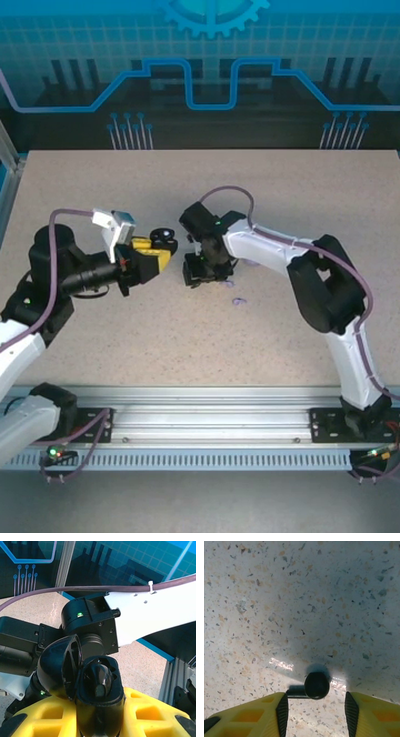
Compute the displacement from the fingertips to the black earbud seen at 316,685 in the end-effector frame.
Estimate: 0.000 m to the right, 0.006 m up and 0.006 m forward.
